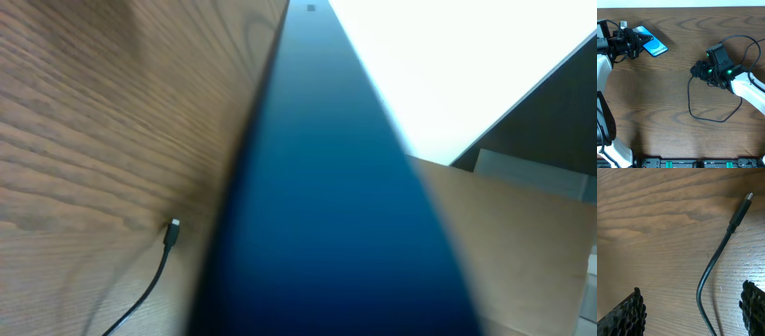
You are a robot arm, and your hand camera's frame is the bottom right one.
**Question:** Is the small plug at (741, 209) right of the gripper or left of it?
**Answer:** Right

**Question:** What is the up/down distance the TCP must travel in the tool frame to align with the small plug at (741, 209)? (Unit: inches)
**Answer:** Up 1.5 in

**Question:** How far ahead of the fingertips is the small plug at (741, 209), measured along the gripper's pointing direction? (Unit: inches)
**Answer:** 2.7 in

